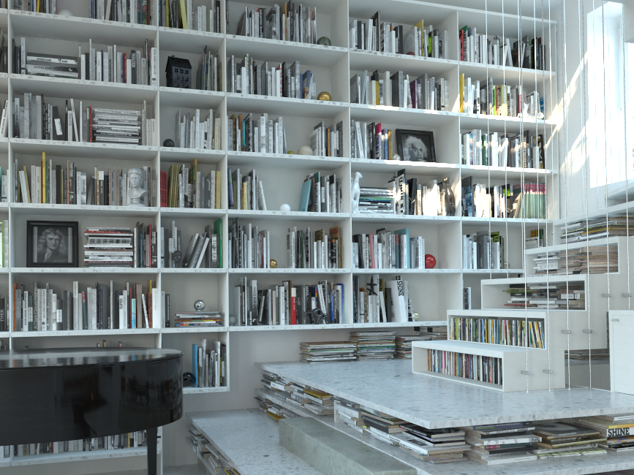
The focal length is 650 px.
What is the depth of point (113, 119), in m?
4.05
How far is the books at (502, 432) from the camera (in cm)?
245.2
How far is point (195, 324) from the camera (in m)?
4.13
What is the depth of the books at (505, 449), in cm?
243.5
